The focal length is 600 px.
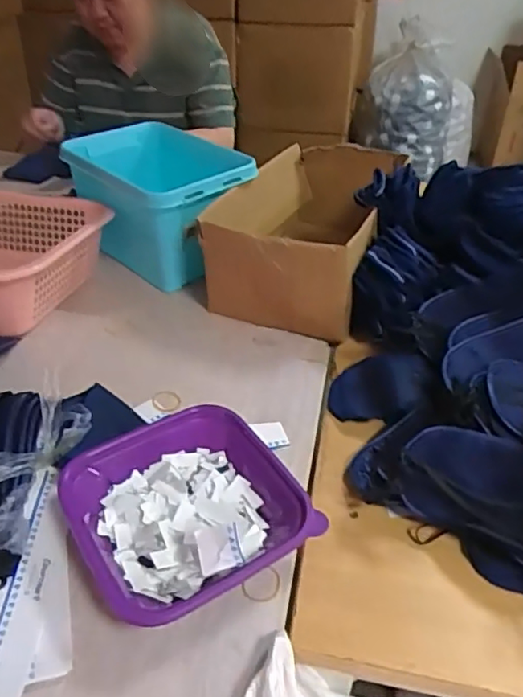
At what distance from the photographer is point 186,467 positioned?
0.583m

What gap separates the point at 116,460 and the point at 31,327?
271mm

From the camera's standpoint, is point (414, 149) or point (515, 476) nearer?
point (515, 476)

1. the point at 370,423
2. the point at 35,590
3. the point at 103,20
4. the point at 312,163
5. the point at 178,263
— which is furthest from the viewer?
the point at 103,20

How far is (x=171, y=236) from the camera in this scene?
2.800ft

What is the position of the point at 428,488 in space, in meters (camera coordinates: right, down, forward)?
(0.149, 0.125, 0.543)

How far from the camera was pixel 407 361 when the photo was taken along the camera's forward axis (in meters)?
0.683

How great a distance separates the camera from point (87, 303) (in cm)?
82.2

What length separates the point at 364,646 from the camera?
18.34 inches

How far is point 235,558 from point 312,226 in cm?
68.2

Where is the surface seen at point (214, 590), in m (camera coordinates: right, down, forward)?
(-0.036, 0.184, 0.461)

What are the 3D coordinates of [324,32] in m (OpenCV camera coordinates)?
(0.243, -1.212, 2.302)

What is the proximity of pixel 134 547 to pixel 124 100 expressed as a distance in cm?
118.9

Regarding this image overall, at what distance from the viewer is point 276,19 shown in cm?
234.7

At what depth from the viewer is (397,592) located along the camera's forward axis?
507mm

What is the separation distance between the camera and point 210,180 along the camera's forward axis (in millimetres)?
813

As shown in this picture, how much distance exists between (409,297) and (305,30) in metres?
1.980

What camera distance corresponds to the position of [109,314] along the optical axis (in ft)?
2.658

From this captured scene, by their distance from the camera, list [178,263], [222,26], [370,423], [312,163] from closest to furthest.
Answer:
1. [370,423]
2. [178,263]
3. [312,163]
4. [222,26]

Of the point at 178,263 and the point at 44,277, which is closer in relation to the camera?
the point at 44,277

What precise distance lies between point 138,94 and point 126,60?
0.078 m

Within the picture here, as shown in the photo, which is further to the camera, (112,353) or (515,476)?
(112,353)

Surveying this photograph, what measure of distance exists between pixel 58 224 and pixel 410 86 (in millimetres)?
1941
